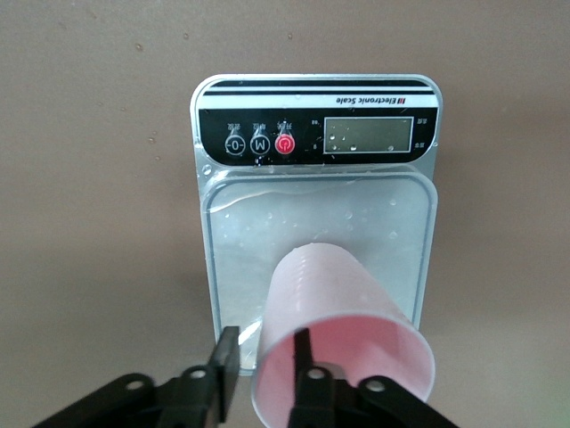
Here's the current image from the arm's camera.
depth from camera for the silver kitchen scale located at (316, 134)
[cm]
20.5

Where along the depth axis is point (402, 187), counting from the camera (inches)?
8.4

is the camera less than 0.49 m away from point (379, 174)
Yep.

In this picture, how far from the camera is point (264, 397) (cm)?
15.3

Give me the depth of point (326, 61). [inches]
8.3

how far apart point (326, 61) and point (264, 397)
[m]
0.188

